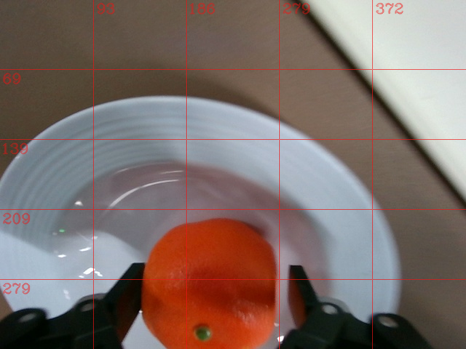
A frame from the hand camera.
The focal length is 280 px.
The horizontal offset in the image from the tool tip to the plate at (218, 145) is 0.2 cm right.
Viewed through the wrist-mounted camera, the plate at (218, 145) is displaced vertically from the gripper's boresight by 8.0 cm up.
